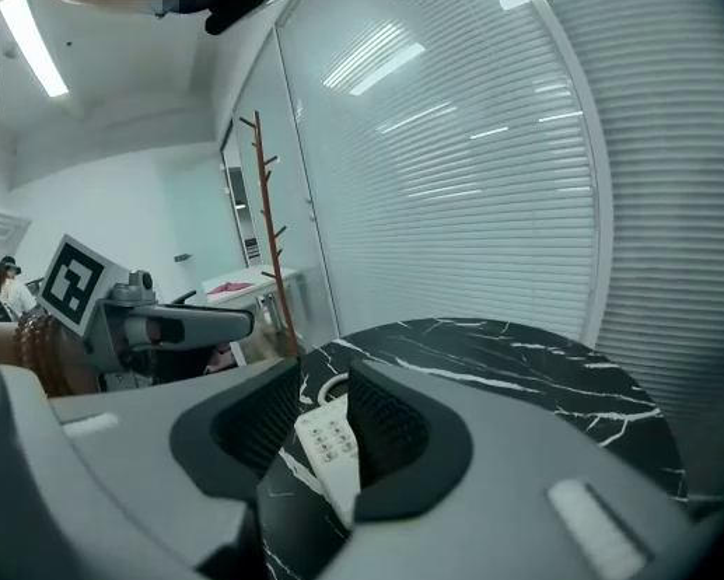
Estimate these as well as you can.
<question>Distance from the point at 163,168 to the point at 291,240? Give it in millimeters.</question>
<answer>2317 mm</answer>
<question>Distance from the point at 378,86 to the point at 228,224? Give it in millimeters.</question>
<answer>2619 mm</answer>
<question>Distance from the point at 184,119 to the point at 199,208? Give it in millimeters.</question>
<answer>1303 mm</answer>
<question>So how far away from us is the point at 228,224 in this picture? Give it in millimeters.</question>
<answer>2370 mm</answer>
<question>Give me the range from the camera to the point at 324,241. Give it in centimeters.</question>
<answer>104.9 cm</answer>
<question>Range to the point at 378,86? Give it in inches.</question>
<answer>20.5 in</answer>
